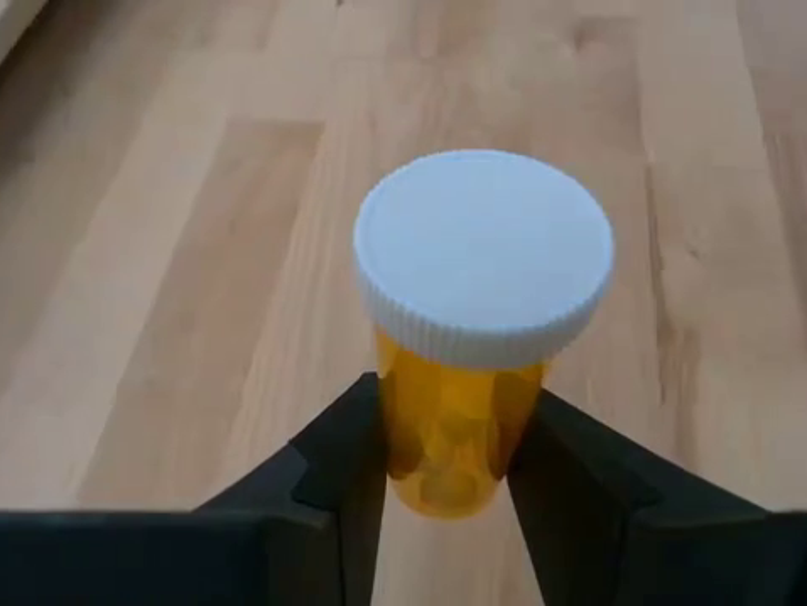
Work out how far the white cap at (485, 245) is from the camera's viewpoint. 2.1 in
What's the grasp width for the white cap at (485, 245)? 1.0 in
